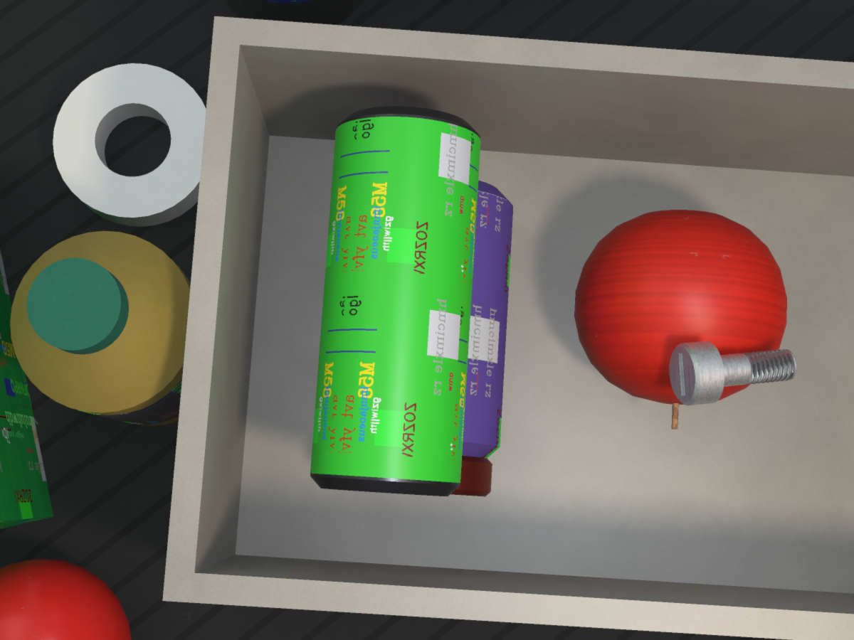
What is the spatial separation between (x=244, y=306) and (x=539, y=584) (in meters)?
0.158

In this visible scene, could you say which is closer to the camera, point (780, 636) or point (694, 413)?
point (780, 636)

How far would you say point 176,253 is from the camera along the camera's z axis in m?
0.561

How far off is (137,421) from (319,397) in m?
0.099

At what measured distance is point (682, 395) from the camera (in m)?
0.471

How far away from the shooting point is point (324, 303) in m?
0.459

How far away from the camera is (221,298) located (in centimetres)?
44.7

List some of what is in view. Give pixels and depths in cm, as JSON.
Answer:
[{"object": "bottle", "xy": [104, 327], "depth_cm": 41.4}]

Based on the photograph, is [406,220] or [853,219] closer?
[406,220]

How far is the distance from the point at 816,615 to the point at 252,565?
0.200m

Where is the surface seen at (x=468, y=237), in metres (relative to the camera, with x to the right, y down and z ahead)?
(0.015, -0.029, 0.458)

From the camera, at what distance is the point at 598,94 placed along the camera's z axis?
480 mm

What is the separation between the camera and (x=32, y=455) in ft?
1.747

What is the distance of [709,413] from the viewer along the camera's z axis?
556mm

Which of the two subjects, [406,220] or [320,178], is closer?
[406,220]

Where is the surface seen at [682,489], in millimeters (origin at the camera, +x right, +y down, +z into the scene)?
(109, 72, 551)

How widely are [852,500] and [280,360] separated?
0.824ft

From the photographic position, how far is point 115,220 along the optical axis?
0.555 metres
